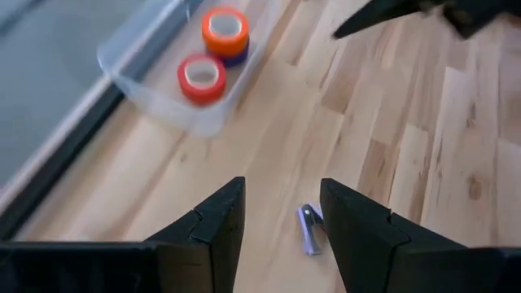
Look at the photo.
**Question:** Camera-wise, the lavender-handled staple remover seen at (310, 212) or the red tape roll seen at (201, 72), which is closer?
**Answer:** lavender-handled staple remover

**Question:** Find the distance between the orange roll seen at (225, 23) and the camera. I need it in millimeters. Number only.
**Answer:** 352

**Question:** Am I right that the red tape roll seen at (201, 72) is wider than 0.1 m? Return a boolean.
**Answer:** false

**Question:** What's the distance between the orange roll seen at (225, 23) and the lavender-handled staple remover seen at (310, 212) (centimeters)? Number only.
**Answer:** 27

